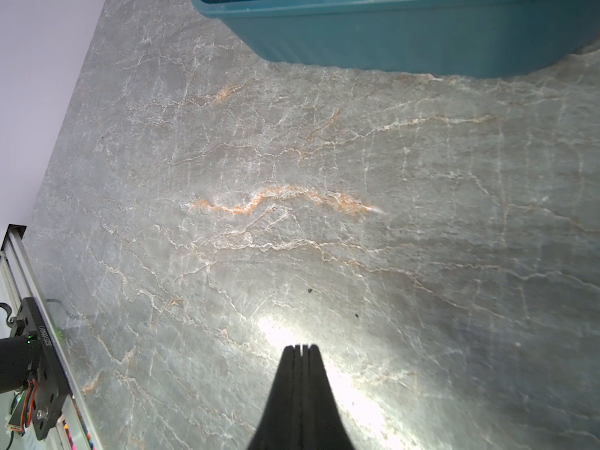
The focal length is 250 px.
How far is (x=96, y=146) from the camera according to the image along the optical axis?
35.9 centimetres

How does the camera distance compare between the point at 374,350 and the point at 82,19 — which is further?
the point at 82,19

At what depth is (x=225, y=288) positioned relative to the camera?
0.660 feet

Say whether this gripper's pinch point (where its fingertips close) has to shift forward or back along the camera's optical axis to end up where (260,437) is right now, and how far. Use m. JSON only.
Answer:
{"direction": "back", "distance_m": 0.035}

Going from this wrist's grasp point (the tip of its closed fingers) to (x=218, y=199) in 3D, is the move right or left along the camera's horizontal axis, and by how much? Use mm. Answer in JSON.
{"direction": "left", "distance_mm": 70}

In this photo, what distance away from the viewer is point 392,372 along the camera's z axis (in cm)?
13.7

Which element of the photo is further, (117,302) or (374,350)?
(117,302)

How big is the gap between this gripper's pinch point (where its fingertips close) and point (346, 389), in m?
0.070

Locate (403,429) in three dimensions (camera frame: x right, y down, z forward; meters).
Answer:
(0.053, 0.097, 0.132)

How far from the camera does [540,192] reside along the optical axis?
4.66 inches

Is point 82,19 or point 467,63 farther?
point 82,19

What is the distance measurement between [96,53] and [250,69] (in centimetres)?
38.2

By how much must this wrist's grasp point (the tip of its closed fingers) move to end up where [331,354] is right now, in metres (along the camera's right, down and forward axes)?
(0.020, 0.024, 0.058)

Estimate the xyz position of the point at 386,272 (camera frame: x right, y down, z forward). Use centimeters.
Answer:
(4.9, 2.5, 14.6)

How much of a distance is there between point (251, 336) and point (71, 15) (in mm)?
593

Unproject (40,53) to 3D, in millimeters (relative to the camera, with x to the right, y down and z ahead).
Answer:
(-441, -272, 414)

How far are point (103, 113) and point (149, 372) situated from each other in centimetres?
34.4

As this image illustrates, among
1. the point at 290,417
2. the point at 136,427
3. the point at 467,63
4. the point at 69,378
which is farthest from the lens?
the point at 69,378

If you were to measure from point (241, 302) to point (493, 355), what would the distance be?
6.00 inches

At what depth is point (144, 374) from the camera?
0.235 metres

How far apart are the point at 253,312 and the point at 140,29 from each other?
401 mm

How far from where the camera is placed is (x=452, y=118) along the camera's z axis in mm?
140

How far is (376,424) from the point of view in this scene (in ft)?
0.452

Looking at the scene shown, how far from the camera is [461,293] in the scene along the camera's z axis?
128mm

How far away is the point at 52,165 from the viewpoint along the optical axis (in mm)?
439

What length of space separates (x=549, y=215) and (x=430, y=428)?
0.357 feet

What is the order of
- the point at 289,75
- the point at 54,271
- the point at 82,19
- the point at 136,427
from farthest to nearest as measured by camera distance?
the point at 82,19
the point at 54,271
the point at 136,427
the point at 289,75
